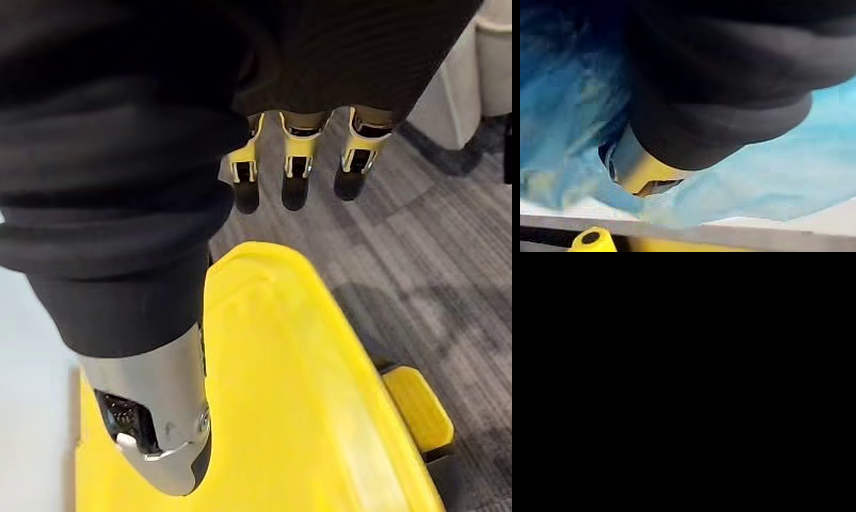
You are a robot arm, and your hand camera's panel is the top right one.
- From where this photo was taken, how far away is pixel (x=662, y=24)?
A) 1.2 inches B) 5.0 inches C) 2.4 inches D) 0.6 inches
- C
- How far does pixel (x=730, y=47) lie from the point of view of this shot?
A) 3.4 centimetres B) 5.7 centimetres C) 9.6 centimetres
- B
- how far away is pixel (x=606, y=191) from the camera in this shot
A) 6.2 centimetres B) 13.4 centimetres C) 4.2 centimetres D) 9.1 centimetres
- B
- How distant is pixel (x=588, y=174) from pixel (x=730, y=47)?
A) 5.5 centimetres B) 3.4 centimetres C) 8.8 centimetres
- C
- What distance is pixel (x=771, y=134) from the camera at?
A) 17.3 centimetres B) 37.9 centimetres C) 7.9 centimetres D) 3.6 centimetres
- C
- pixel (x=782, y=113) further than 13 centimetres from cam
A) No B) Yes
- A
